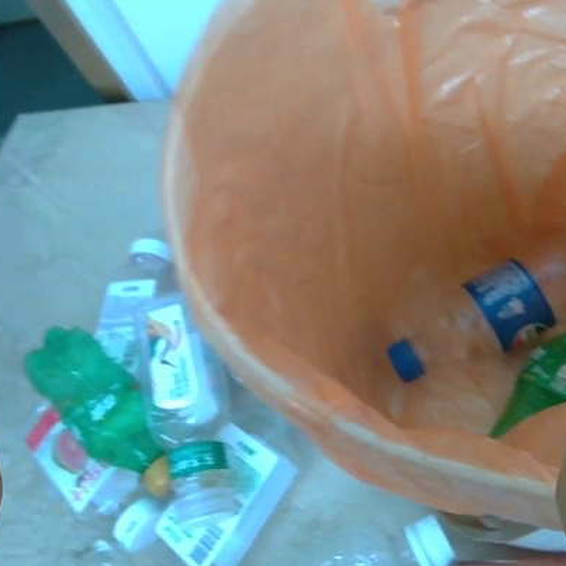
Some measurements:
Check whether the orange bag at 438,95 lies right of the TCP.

Yes

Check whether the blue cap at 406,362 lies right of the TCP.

Yes

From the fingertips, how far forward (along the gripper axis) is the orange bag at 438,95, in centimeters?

Approximately 27.1 cm.

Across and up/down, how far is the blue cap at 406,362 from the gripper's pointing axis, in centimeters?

It's 9.2 cm right and 17.7 cm down in the gripper's frame.

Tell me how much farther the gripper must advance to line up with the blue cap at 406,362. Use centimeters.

26.3 cm in the pointing direction.

